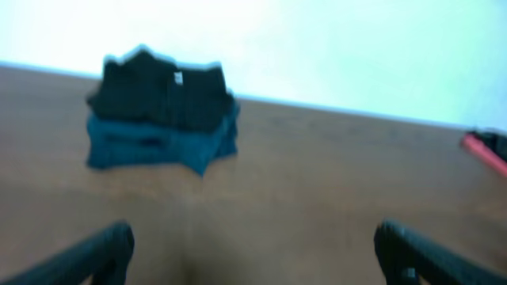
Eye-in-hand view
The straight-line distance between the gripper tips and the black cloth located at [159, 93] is 37.7 centimeters.
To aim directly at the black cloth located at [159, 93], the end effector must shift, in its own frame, down.
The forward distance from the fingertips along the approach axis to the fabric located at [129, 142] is 28.7 centimeters.
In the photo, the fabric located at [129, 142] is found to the left of the gripper.
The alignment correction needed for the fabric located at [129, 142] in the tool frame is 19.7 centimeters to the left and 10.3 centimeters down.
